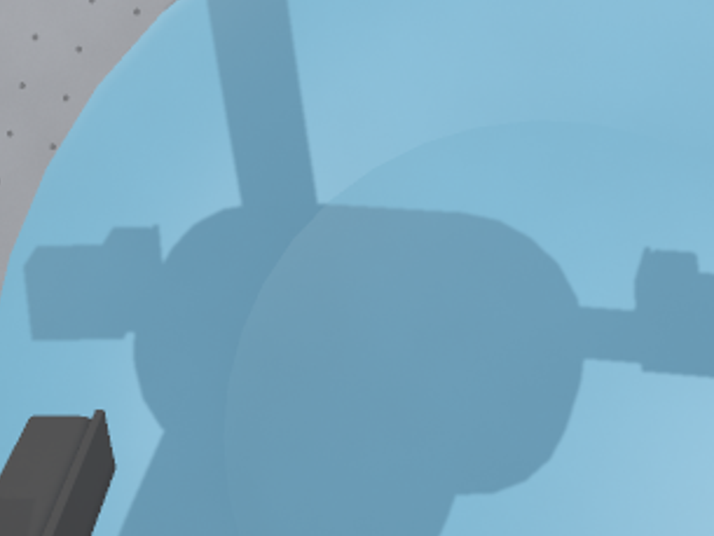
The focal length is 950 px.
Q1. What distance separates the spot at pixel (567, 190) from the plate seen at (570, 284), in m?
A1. 0.021 m

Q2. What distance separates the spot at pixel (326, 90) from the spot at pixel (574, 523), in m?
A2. 0.111 m

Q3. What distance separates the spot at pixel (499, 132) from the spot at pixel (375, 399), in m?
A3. 0.067 m

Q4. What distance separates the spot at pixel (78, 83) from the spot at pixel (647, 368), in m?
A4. 0.153 m

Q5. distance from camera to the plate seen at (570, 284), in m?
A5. 0.206 m

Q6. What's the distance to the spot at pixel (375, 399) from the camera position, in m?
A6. 0.217 m

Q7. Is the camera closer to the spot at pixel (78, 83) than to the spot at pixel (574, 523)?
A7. no

